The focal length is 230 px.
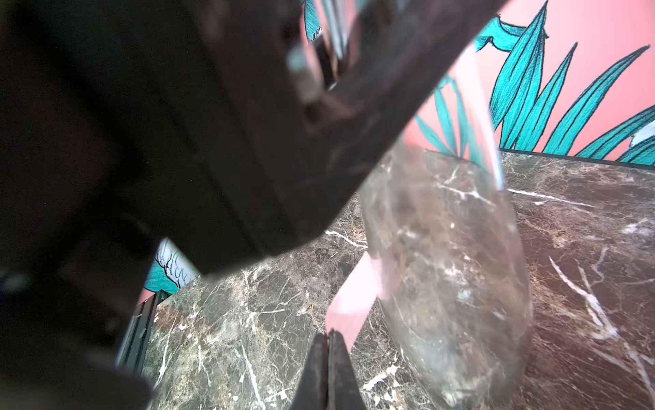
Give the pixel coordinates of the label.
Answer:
[349, 298]

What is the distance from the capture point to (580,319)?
0.20 meters

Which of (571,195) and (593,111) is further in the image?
(593,111)

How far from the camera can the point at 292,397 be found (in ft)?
0.84

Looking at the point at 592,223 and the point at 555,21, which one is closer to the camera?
the point at 592,223

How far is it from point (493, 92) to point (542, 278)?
0.32 m

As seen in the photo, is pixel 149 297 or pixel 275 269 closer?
pixel 275 269

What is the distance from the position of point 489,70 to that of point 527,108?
84 millimetres

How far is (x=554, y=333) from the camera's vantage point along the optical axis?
202 mm

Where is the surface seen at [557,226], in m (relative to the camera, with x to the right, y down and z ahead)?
(0.274, 0.017, 0.269)

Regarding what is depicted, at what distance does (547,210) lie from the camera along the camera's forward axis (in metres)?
0.29

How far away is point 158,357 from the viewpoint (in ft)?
1.28

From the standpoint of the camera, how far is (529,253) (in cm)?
26.1

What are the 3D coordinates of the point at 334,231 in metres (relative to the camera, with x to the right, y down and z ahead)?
(0.019, 0.038, 0.439)

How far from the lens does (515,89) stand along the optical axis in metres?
0.38

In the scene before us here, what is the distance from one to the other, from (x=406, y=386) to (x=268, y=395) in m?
0.16

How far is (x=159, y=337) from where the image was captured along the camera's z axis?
0.43 meters

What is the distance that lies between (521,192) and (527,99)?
15.8 cm
